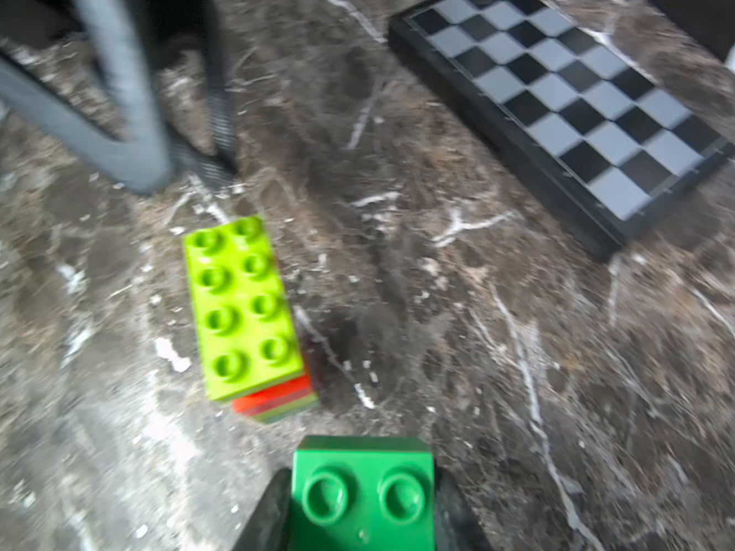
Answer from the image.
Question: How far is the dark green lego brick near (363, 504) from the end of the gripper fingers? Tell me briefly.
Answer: 1.7 centimetres in a straight line.

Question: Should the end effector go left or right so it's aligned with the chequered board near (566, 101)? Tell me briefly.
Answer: Pretty sure it's right.

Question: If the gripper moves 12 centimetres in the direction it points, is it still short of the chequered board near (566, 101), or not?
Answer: Yes.

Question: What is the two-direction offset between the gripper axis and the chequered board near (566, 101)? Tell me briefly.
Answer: The gripper should go 17.2 centimetres right and 6.7 centimetres up.

